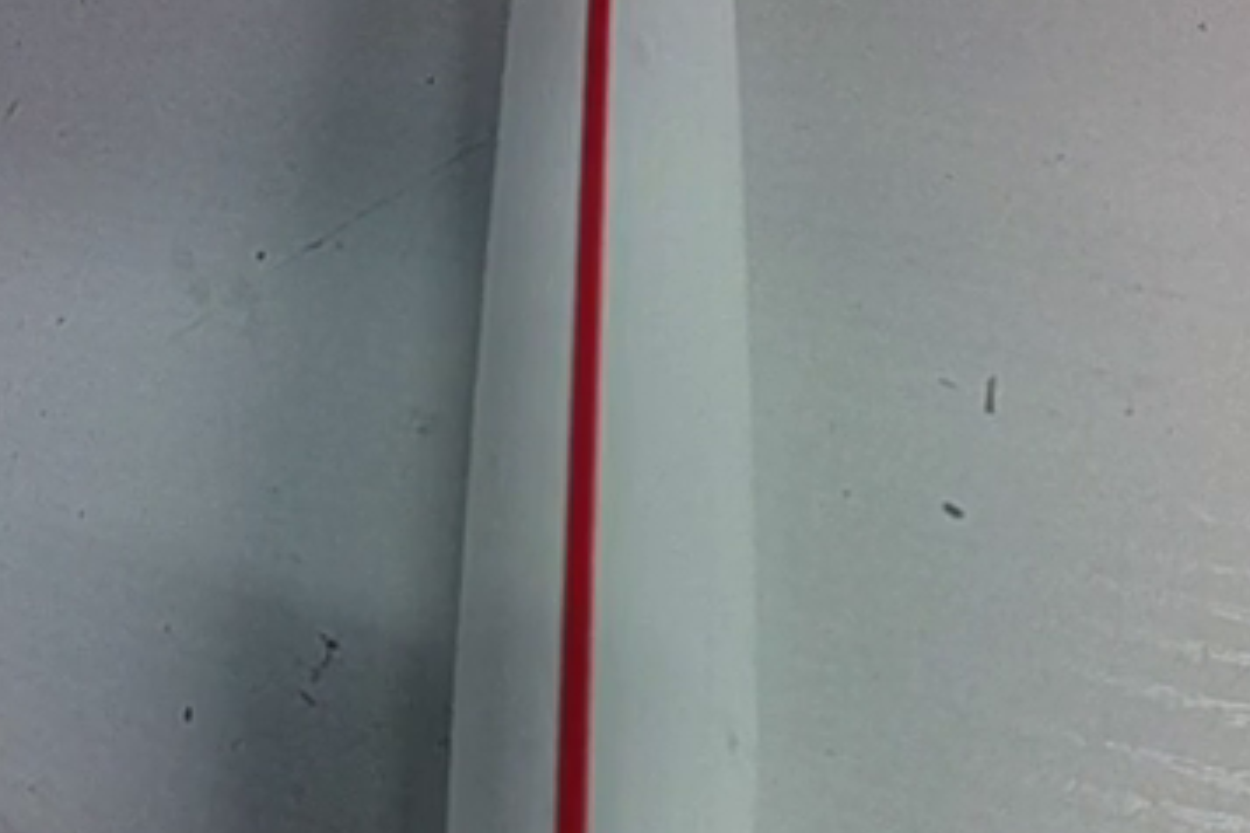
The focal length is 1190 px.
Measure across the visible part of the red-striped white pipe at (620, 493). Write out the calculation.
Actual size ≈ 2.6 cm
Edge pixels: (470, 493), (751, 493)
Apparent size = 751 - 470 = 281 px
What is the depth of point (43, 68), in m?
0.17
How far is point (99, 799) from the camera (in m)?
0.12
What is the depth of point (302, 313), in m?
0.14
